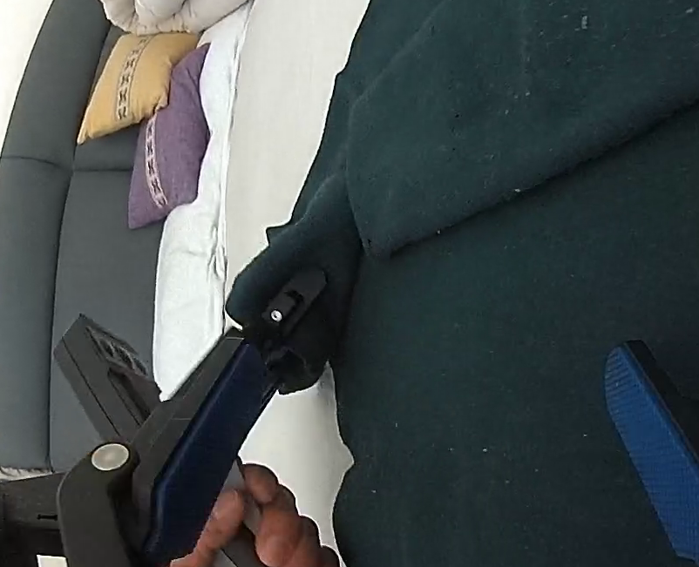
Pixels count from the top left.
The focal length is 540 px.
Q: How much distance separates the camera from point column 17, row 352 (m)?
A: Approximately 1.536 m.
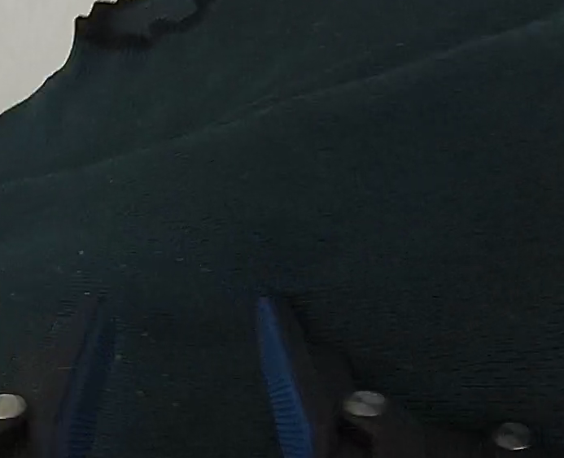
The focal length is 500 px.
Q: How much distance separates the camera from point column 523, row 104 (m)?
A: Approximately 0.113 m.
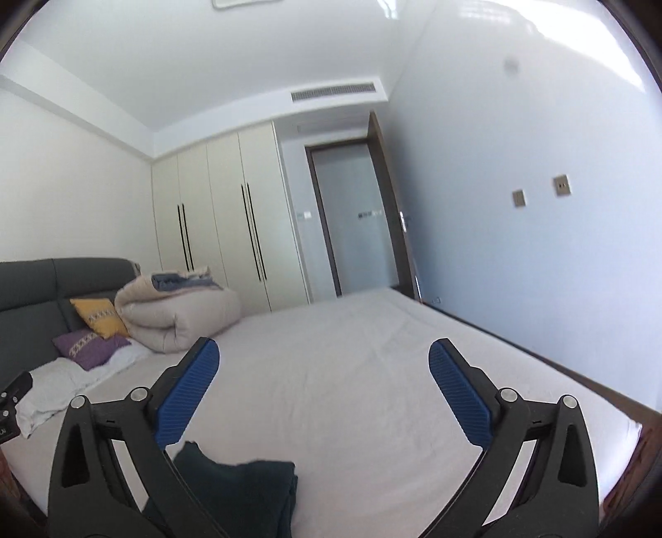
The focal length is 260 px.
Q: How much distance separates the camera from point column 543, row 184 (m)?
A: Approximately 0.976 m.
